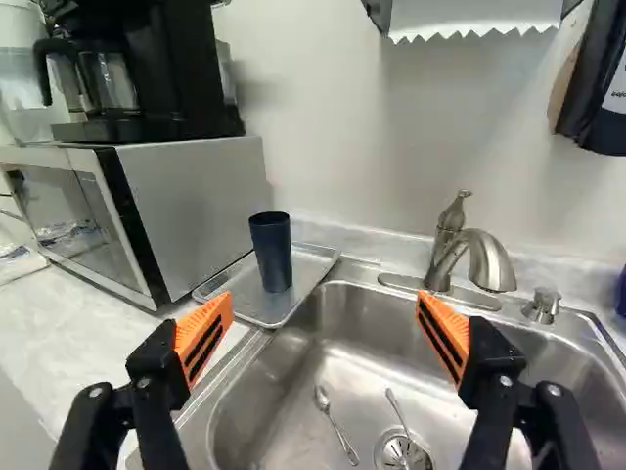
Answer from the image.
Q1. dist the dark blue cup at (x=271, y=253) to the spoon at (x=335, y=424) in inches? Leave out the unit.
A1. 15.1

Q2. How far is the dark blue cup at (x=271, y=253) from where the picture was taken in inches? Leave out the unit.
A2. 19.3

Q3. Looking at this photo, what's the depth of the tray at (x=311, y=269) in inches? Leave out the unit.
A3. 24.0

